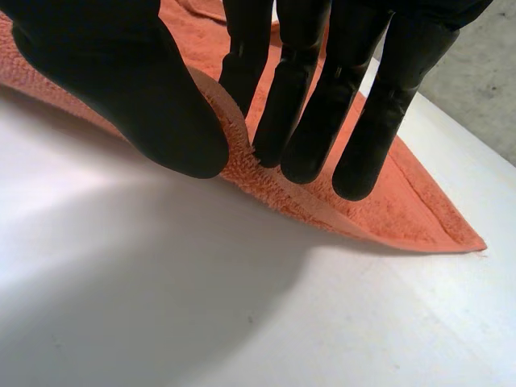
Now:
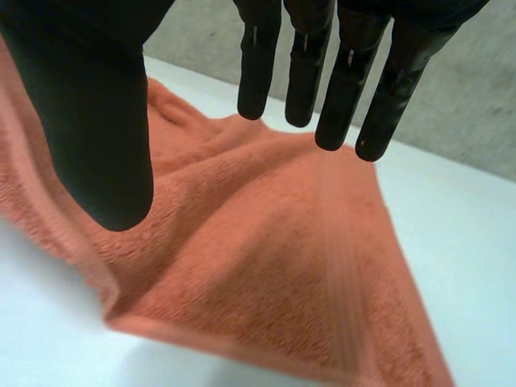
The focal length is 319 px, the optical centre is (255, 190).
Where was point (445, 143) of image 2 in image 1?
out of view
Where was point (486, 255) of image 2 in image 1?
out of view
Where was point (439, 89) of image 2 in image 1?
out of view
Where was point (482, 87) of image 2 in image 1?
out of view
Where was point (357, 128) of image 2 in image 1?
[449, 117]
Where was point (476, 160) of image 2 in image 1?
out of view
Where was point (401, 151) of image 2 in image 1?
[490, 158]
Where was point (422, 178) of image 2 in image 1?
[505, 193]
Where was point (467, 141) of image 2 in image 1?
out of view
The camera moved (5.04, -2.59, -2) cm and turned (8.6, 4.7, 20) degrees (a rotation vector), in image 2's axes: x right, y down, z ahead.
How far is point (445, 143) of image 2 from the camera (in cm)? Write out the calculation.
Match in image 1: out of view, so can't triangulate
Depth by eye ~ 61.4 cm
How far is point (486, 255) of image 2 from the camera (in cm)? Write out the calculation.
Match in image 1: out of view, so can't triangulate
Depth by eye ~ 39.9 cm
